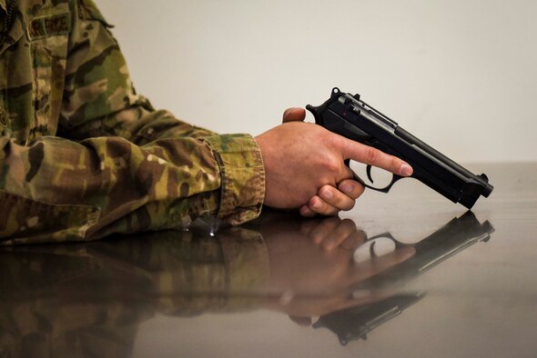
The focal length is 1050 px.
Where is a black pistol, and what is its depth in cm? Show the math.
Position in the image: (399, 145)
Edges: (308, 105), (486, 196)
Size in pixels = √((486 − 308)² + (196 − 105)²) = 200 px
True size ≈ 21.7 cm
Distance from the camera = focal length × true size ÷ size in pixels = 1050 × 21.7 ÷ 200 = 113.9 cm
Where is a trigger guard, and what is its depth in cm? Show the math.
Position in the image: (370, 179)
Edges: (345, 164), (392, 185)
Size in pixels = √((392 − 345)² + (185 − 164)²) = 51 px
True size ≈ 5.7 cm
Distance from the camera = focal length × true size ÷ size in pixels = 1050 × 5.7 ÷ 51 = 117.4 cm
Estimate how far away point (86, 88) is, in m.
1.278
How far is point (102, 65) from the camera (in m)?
1.288
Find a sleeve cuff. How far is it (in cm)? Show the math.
Position in the image: (238, 176)
Edges: (233, 134), (244, 222)
Size in pixels = √((244 − 233)² + (222 − 134)²) = 89 px
True size ≈ 8.9 cm
Distance from the camera = focal length × true size ÷ size in pixels = 1050 × 8.9 ÷ 89 = 105.0 cm
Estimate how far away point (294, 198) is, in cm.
111.8
